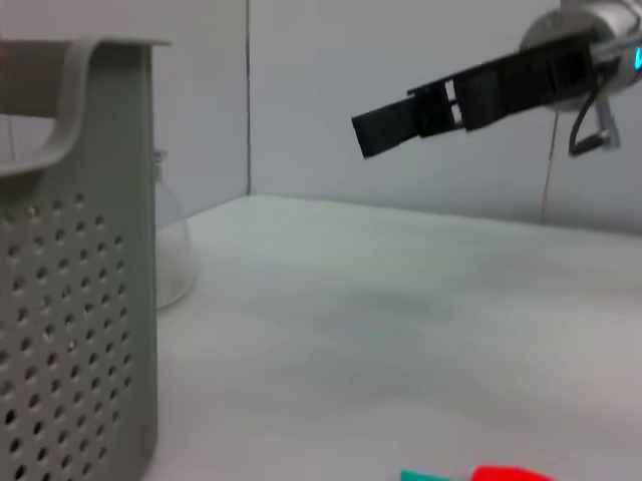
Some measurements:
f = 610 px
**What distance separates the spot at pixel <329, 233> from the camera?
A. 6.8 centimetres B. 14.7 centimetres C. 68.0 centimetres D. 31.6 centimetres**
C. 68.0 centimetres

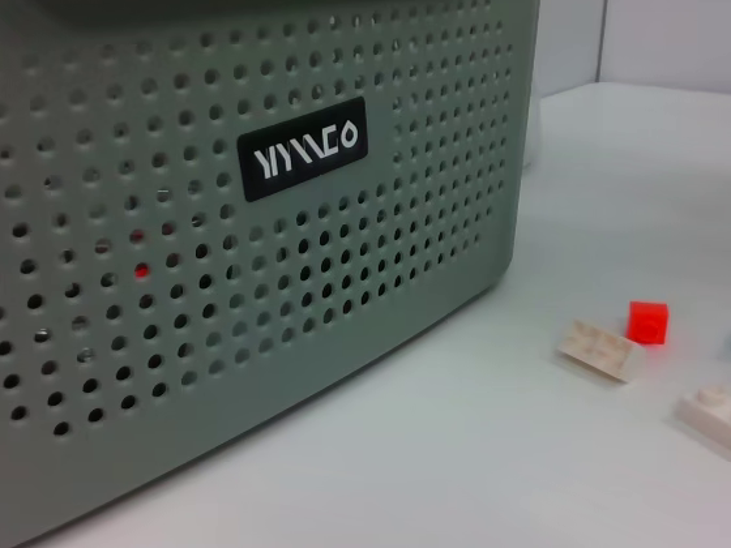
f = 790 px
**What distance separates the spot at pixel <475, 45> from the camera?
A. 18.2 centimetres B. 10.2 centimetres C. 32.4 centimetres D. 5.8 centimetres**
C. 32.4 centimetres

